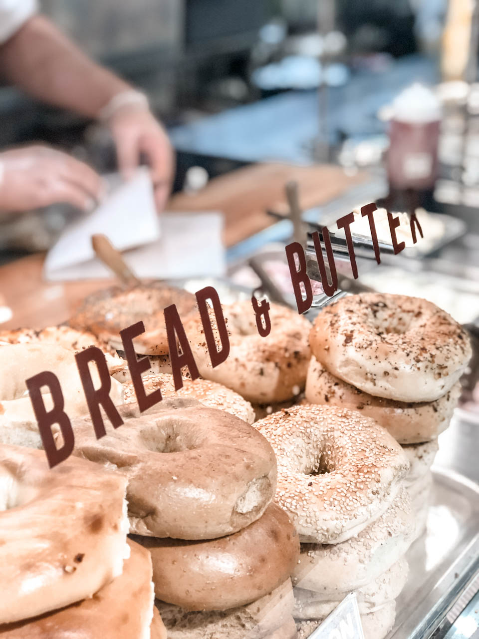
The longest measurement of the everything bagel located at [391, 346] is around 12.3 centimetres.
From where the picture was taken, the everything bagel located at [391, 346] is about 77.2 centimetres away.
